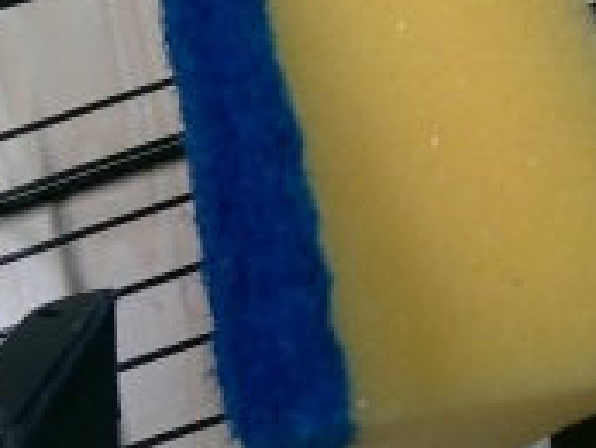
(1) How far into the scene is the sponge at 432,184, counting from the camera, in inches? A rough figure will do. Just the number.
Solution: 2
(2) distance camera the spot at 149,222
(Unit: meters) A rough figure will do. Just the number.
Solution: 0.22
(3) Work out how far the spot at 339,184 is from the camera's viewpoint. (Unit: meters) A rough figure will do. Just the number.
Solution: 0.06
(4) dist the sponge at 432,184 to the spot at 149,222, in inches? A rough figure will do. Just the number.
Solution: 7
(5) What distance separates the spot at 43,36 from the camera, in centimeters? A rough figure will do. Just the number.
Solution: 25
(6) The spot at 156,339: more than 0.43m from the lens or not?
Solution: No.
